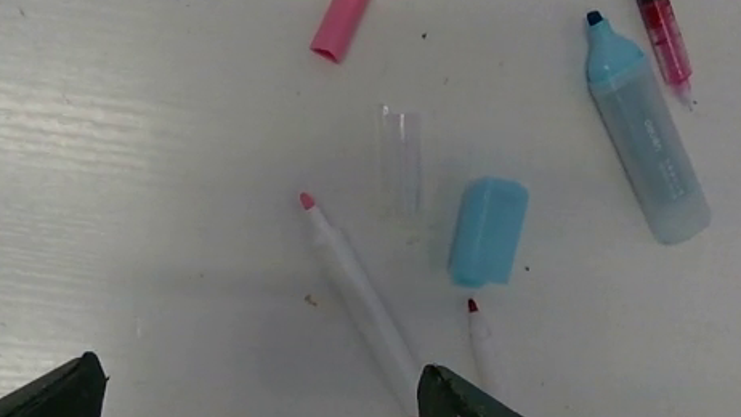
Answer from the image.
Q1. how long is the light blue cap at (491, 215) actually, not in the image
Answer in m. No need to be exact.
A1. approximately 0.04 meters

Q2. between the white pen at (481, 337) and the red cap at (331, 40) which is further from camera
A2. the white pen

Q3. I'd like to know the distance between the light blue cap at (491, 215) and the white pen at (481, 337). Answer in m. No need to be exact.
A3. approximately 0.06 meters

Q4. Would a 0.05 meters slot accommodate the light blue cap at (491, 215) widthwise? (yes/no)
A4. yes

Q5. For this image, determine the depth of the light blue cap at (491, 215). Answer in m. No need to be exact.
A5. approximately 0.25 meters

